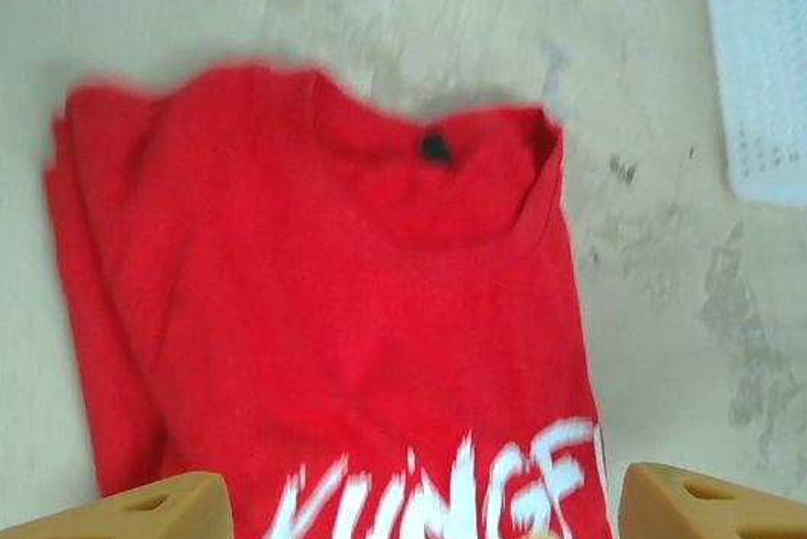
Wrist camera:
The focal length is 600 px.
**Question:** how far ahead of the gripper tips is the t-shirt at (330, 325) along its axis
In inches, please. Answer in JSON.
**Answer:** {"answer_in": 5.5}

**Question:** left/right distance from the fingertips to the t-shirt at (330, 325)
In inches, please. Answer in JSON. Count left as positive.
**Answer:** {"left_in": 1.4}

